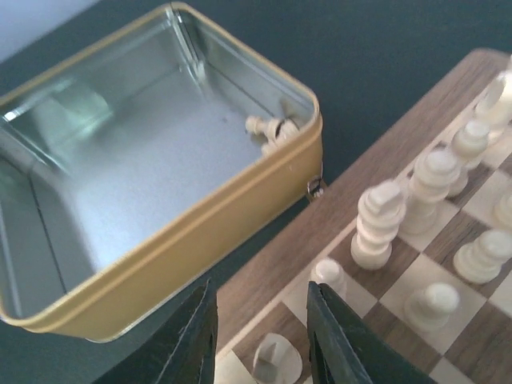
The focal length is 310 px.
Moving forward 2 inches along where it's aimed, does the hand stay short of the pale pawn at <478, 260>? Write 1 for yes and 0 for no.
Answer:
0
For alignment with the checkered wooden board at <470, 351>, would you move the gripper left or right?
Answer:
right
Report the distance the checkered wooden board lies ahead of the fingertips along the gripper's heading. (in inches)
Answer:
Around 0.4 inches to go.
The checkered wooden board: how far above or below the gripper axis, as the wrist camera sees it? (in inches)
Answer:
Around 1.4 inches down, I think.
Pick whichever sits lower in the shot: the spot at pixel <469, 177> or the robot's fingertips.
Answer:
In the shot, the robot's fingertips appear lower than the spot at pixel <469, 177>.
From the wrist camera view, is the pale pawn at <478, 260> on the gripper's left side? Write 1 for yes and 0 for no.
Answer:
0
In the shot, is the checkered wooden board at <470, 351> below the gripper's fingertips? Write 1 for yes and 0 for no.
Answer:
1.
